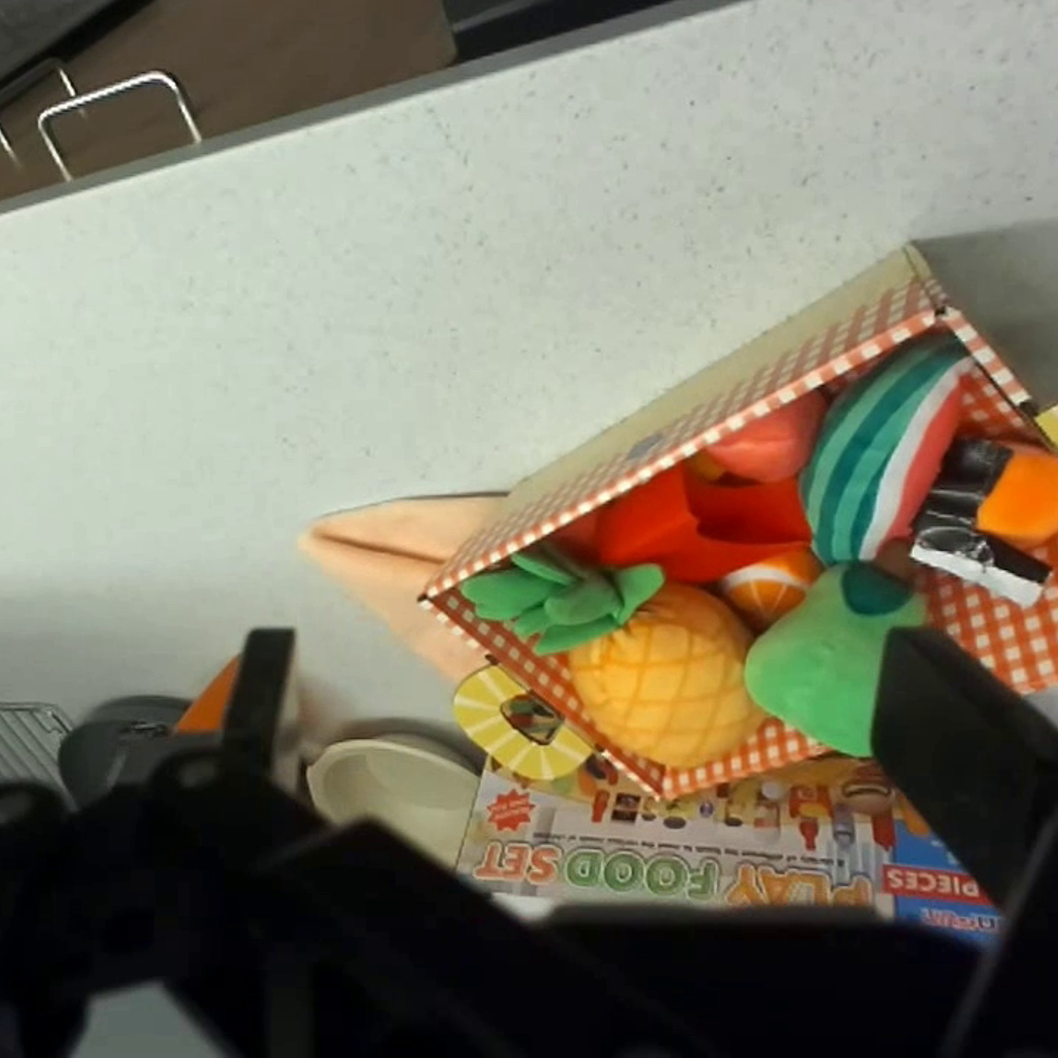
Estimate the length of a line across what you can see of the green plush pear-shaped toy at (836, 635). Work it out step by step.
Actual size ~ 7.9 cm
Edge pixels: (799, 730), (864, 565)
Size in pixels = sqrt((864 - 799)**2 + (730 - 565)**2) = 177 px
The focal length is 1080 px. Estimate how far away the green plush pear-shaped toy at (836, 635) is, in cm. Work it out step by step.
Distance = focal length * actual size / size in pixels = 1080 * 7.9 / 177 = 48.2 cm
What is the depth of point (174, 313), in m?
0.59
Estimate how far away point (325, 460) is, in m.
0.63
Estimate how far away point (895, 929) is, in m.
0.09
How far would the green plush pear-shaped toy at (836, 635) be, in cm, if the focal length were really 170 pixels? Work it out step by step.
Distance = focal length * actual size / size in pixels = 170 * 7.9 / 177 = 7.6 cm
